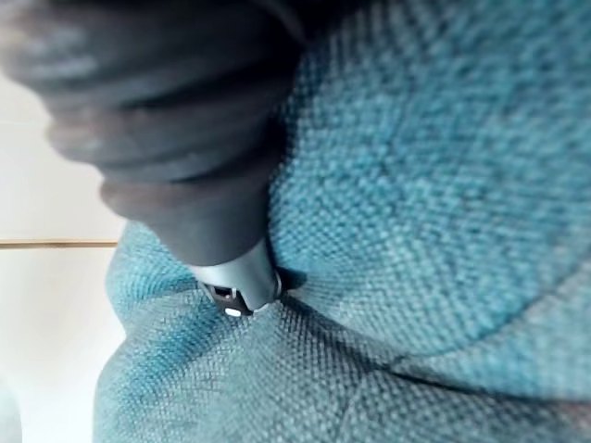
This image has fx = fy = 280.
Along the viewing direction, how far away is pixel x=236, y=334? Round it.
4 inches.
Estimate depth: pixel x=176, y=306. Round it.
4 inches.
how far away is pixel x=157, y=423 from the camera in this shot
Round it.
3 inches.
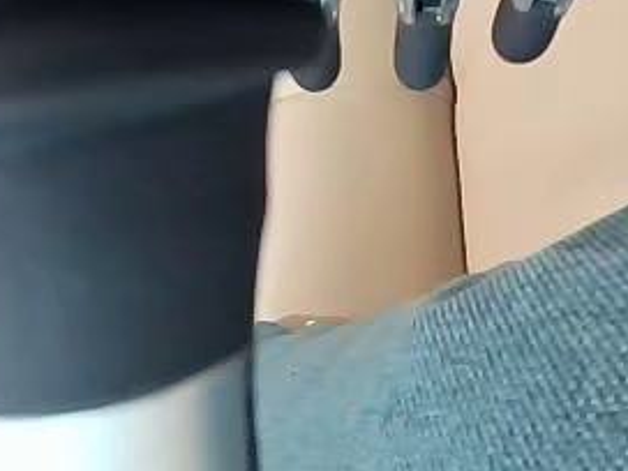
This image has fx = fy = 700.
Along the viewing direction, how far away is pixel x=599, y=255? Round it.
4 inches.
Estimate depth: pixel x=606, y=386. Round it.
4 inches.
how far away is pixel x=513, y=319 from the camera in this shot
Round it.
4 inches.
